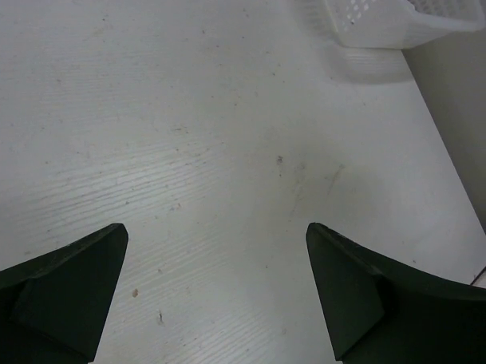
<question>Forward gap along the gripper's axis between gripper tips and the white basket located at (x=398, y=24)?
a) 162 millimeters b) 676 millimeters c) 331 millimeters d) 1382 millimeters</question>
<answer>c</answer>
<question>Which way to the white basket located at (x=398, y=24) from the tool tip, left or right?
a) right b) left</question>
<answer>a</answer>
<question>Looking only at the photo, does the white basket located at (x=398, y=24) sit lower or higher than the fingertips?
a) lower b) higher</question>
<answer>b</answer>
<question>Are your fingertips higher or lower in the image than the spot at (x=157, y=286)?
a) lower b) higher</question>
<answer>b</answer>
